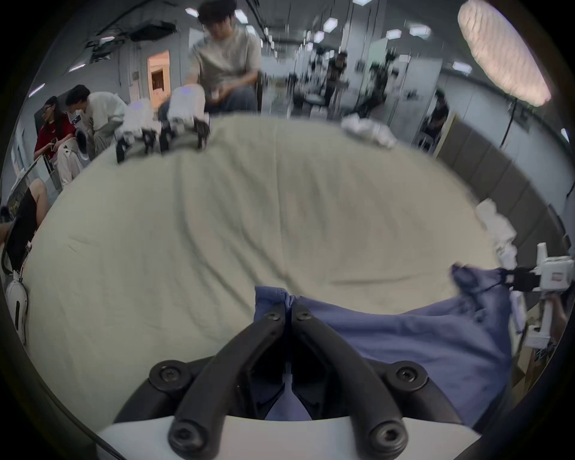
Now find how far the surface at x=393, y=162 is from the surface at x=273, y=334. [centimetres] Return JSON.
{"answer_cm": 68.5}
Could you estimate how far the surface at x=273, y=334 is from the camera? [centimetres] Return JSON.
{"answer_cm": 7.7}
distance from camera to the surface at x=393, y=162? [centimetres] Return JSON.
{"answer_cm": 53.0}
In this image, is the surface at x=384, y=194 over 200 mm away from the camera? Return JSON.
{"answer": true}
